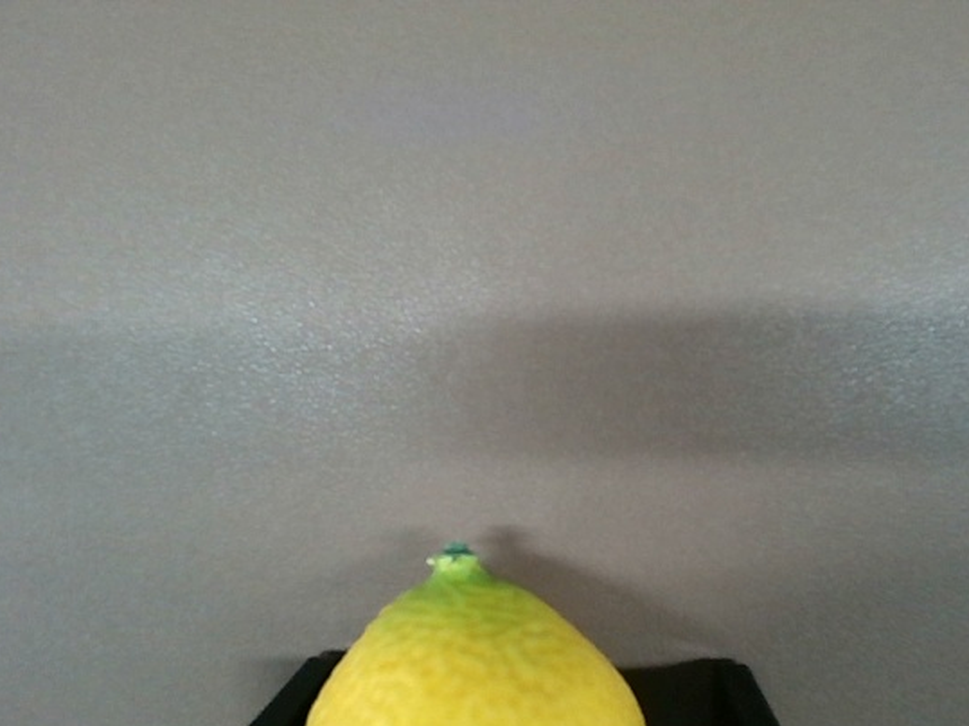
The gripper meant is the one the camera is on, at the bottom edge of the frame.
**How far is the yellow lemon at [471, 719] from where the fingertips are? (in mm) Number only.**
66

